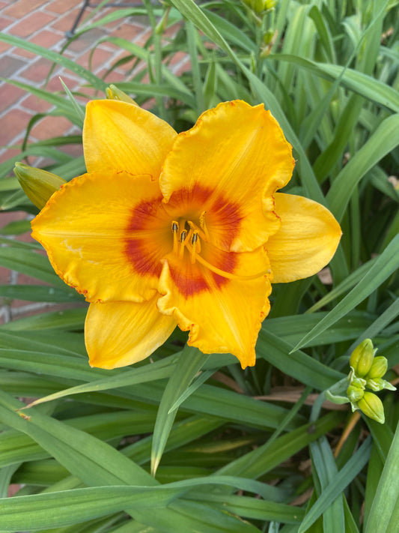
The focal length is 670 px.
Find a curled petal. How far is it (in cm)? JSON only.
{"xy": [230, 174], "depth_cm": 32.0}
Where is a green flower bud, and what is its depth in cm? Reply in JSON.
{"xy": [37, 183], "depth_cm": 32.2}
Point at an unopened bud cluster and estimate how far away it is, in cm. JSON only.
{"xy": [367, 379], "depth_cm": 33.1}
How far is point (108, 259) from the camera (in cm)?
32.5
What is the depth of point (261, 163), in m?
0.316
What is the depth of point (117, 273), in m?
0.327
